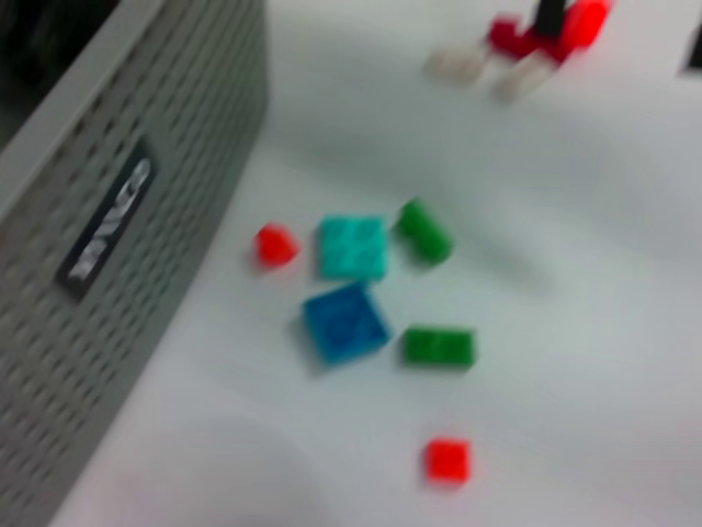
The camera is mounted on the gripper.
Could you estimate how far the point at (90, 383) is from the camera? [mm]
239 millimetres
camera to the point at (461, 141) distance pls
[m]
0.364 metres
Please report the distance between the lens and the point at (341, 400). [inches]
11.5 inches
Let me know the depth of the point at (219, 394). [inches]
11.5 inches
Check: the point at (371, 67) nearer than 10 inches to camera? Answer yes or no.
no
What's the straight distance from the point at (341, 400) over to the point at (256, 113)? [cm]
14.5 centimetres
